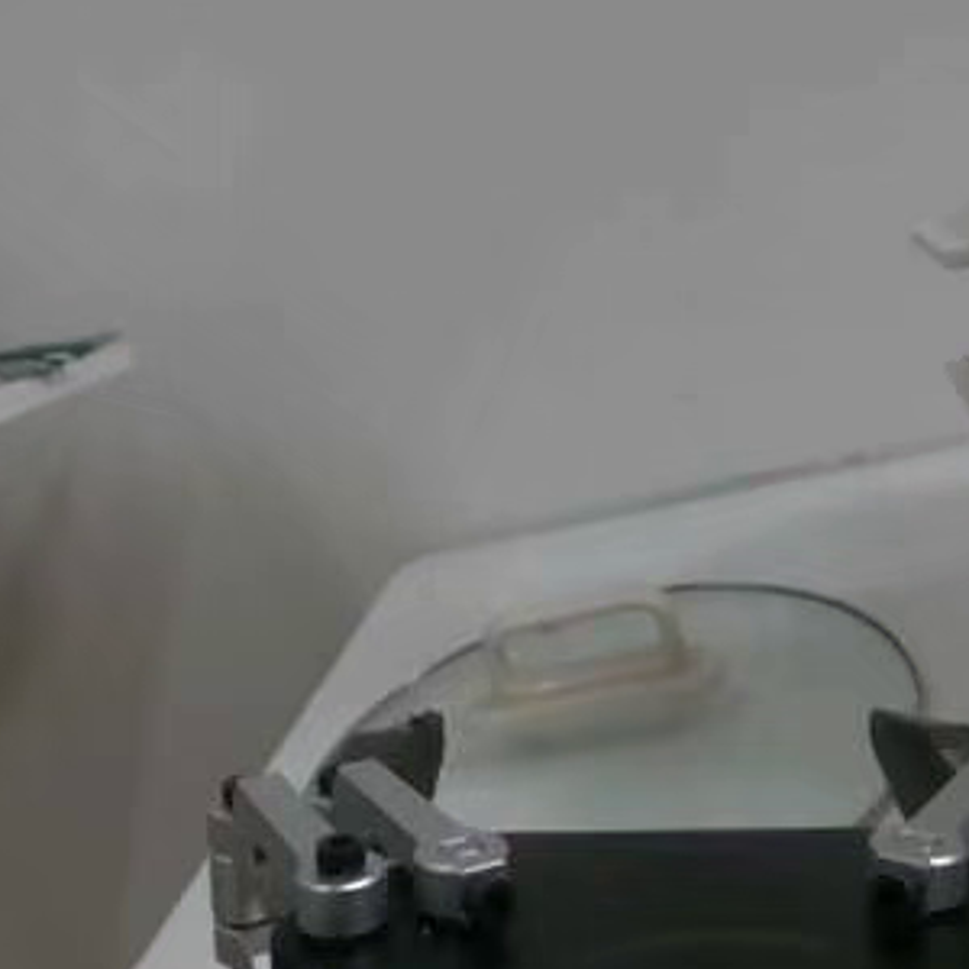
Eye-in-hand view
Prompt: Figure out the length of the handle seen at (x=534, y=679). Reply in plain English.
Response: 8.5 cm end to end.

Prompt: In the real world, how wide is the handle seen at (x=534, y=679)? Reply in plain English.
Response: Around 3.5 cm, I'd say.

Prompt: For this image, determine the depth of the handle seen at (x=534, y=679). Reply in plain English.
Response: 47.0 cm or so.

